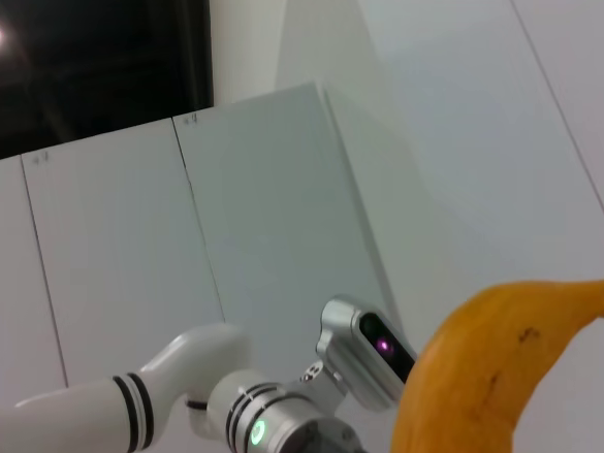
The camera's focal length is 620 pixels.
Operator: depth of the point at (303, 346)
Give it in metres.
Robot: 1.311 m, roughly.
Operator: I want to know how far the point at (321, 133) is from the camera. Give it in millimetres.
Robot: 1375 mm, roughly.
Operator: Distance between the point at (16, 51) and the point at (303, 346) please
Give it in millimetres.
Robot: About 2517 mm.
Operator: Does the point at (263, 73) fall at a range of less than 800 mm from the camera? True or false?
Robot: False
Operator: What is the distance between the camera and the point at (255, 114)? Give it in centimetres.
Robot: The depth is 139.0 cm.
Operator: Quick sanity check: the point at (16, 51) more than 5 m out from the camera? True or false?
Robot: False
